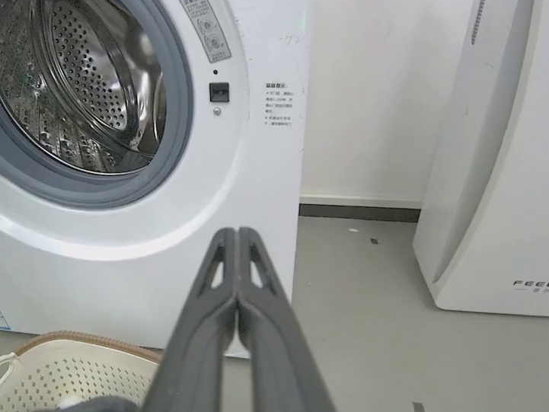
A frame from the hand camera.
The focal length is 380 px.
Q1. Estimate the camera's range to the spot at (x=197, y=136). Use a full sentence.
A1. The camera is separated from the spot at (x=197, y=136) by 45.3 centimetres.

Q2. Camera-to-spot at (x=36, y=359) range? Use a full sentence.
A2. In camera coordinates, the spot at (x=36, y=359) has a depth of 50.3 centimetres.

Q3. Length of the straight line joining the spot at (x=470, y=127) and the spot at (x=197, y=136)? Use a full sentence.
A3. Measured in 3D, the distance from the spot at (x=470, y=127) to the spot at (x=197, y=136) is 46.3 centimetres.

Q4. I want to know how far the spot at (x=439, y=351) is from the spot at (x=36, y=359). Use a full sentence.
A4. The direct distance between the spot at (x=439, y=351) and the spot at (x=36, y=359) works out to 68.4 centimetres.

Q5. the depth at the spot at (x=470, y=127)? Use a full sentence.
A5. The depth of the spot at (x=470, y=127) is 65.4 centimetres.

